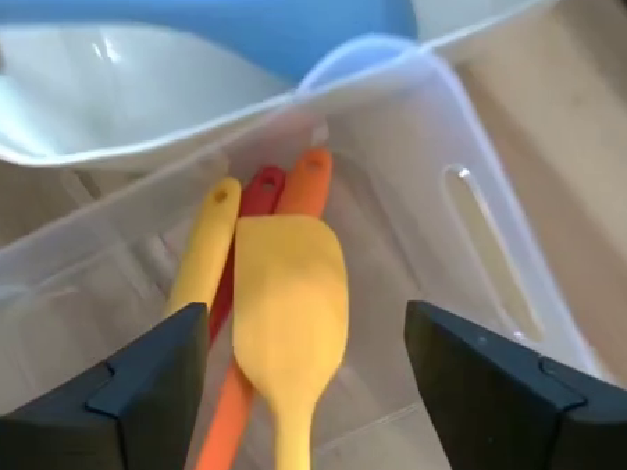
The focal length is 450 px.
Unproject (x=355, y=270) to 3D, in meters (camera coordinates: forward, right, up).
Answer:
(0.193, 0.017, -0.015)

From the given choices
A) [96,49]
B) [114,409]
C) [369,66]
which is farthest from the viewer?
[96,49]

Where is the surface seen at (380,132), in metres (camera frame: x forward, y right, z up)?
(0.192, 0.027, 0.043)

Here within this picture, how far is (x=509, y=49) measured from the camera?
197mm

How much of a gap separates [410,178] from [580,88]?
80mm

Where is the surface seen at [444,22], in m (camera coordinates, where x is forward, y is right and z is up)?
(0.178, 0.049, 0.081)

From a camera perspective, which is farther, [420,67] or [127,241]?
[127,241]

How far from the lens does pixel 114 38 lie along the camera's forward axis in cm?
18.4

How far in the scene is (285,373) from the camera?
0.138 m

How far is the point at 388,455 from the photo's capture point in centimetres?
19.5

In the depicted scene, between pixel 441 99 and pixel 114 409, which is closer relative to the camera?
pixel 114 409

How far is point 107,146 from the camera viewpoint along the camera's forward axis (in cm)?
18.3

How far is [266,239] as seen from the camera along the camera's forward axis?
153mm

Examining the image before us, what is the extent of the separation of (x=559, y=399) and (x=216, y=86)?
166 millimetres

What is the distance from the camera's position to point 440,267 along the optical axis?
0.641 feet

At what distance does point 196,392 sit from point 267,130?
0.096 m

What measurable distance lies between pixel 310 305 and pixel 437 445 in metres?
0.100

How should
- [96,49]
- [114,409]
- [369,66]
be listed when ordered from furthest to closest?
[96,49]
[369,66]
[114,409]

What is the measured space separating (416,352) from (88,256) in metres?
0.148

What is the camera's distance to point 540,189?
0.197 m

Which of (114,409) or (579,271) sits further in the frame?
(579,271)

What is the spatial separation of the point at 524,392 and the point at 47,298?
0.616 feet

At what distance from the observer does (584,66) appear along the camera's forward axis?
19.8 centimetres
